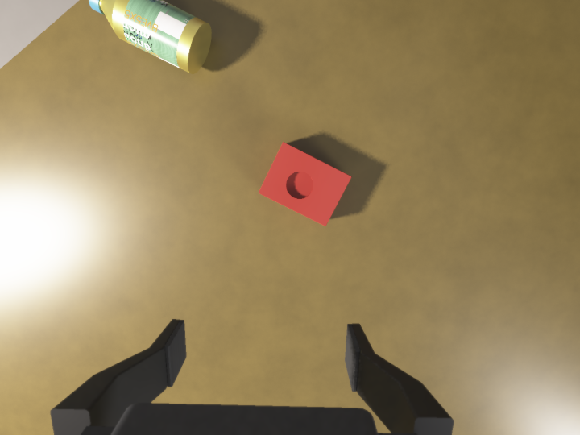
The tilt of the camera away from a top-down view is 9°.
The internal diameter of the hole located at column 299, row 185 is 0.038 m.
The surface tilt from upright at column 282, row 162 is 90°.
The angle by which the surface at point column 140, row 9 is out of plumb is 80°.
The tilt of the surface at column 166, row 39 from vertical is 68°.
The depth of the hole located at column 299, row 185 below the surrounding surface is 0.010 m.
